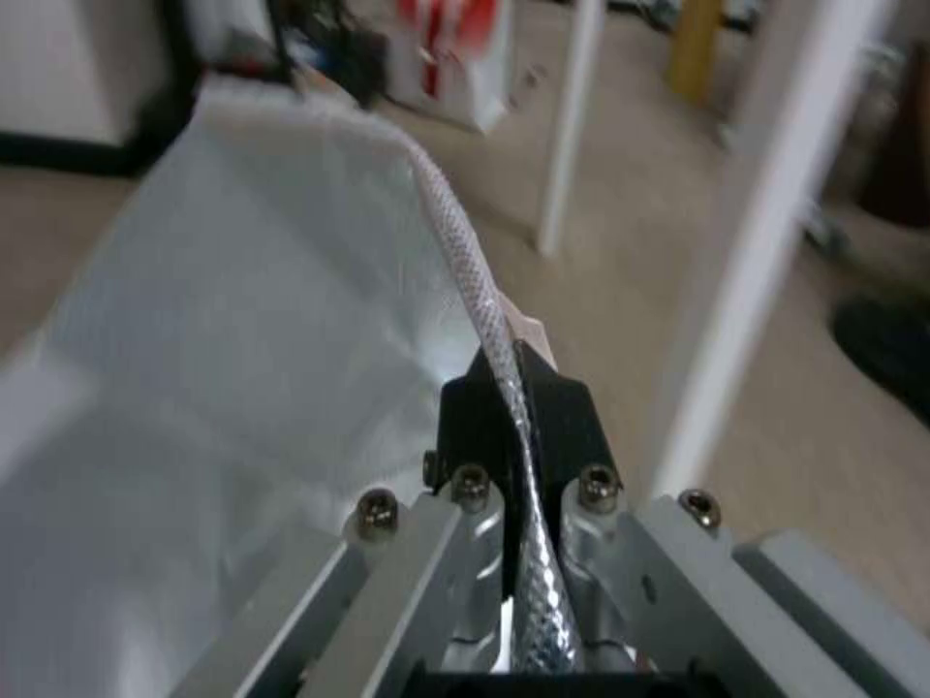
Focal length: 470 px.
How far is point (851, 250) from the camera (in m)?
1.007
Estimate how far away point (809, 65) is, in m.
0.223
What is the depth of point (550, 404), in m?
0.115
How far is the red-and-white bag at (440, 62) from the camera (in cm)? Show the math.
Physical size: about 31.8 cm
Edge pixels: (388, 60), (508, 66)
Size in the image = sqrt((508 - 388)^2 + (66 - 60)^2) = 120 px
Depth = focal length * physical size / size in the image = 470 * 31.8 / 120 = 124.5 cm
